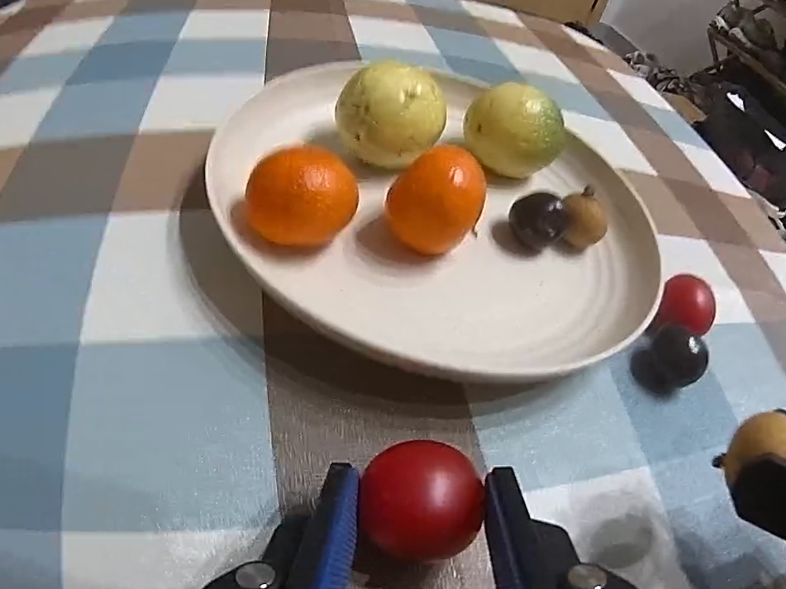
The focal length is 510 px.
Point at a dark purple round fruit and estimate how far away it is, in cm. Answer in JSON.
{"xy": [539, 216], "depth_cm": 20.5}
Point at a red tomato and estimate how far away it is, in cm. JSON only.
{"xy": [419, 507], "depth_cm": 11.4}
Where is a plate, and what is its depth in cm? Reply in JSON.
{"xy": [493, 313], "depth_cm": 19.3}
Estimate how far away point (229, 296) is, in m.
0.171
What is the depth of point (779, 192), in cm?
77.0
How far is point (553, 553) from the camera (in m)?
0.089
